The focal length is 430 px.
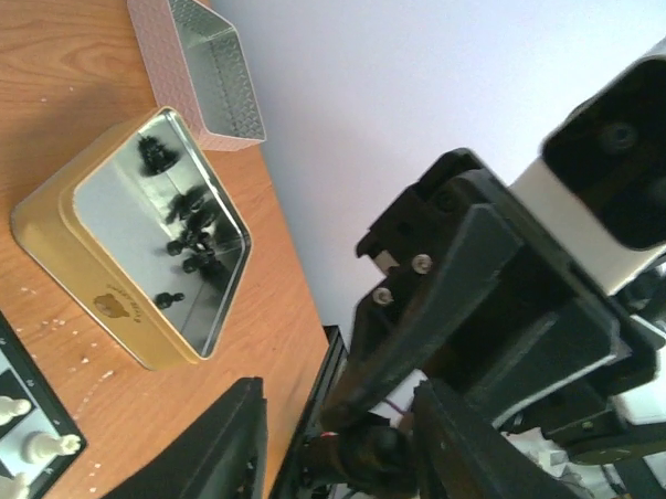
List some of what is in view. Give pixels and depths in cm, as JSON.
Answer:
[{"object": "gold tin", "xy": [51, 218], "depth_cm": 28.8}]

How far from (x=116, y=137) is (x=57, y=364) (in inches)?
7.21

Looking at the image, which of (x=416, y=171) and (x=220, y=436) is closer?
(x=220, y=436)

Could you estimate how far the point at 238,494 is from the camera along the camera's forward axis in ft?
0.260

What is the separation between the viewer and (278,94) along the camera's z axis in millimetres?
760

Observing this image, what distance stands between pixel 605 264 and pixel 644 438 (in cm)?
35.1

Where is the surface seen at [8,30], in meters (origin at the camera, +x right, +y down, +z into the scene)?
(-0.249, -0.168, 0.329)

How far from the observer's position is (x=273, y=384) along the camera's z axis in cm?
59.3

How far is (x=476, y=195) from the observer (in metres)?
0.139

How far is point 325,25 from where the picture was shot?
28.04 inches

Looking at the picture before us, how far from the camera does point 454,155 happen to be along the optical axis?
154 mm

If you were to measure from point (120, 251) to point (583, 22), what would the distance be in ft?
2.325

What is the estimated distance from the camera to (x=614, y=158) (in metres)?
0.118

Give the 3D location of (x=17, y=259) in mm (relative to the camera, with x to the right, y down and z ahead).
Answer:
(-217, 7, 295)

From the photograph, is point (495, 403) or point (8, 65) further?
point (8, 65)

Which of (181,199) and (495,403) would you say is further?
(181,199)

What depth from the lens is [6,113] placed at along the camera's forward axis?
312mm
